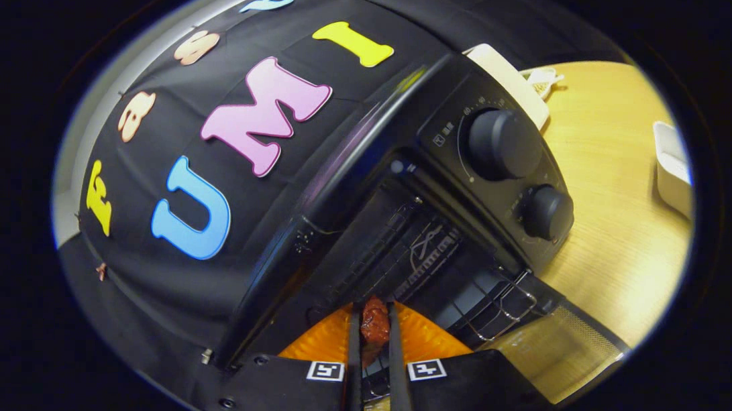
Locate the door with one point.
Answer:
(559,350)

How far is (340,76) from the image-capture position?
1.904 ft

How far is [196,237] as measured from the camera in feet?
1.822

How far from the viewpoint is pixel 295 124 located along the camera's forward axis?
1.929 ft

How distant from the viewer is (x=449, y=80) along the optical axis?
7.2 cm

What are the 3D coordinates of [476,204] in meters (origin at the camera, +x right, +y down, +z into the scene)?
(0.050, -0.001, 0.090)

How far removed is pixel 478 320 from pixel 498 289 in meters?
0.032

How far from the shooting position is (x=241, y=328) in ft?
0.298

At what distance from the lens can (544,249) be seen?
109 mm

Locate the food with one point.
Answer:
(375, 323)

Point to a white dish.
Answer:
(674, 166)

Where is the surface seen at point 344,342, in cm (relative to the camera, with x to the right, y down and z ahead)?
(-1.1, 7.3, 8.3)

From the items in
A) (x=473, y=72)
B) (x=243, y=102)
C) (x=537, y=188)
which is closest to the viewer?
(x=473, y=72)

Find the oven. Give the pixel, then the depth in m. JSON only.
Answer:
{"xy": [365, 186], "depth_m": 0.080}

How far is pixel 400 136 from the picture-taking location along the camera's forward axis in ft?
0.250

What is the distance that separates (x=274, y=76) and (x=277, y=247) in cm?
71.9

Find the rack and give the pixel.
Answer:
(426, 246)

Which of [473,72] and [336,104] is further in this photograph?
[336,104]

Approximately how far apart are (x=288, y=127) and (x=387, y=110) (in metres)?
0.606

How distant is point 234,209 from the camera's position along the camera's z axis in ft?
1.919

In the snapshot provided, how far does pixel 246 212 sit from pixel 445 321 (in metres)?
0.622

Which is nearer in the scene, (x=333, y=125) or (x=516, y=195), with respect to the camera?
(x=516, y=195)
